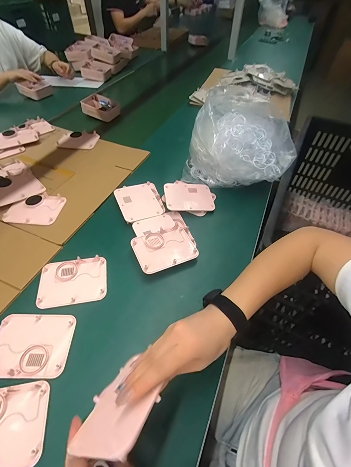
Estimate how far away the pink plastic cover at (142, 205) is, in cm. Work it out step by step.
Edge pixels: (119, 208), (159, 194)
Actual span ~ 10.7 cm
Apparent span = sqrt((159 - 119)**2 + (208 - 194)**2) = 42 px
Focal length ~ 240 px
Depth = focal length * actual span / apparent span = 240 * 10.7 / 42 = 61.1 cm
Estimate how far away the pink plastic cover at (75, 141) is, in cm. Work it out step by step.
Edge pixels: (57, 141), (98, 140)
Actual span ~ 13.9 cm
Apparent span = sqrt((98 - 57)**2 + (141 - 140)**2) = 41 px
Depth = focal length * actual span / apparent span = 240 * 13.9 / 41 = 81.4 cm
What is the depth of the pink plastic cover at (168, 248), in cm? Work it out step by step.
Edge pixels: (136, 258), (193, 237)
Actual span ~ 12.9 cm
Apparent span = sqrt((193 - 136)**2 + (258 - 237)**2) = 61 px
Depth = focal length * actual span / apparent span = 240 * 12.9 / 61 = 50.8 cm
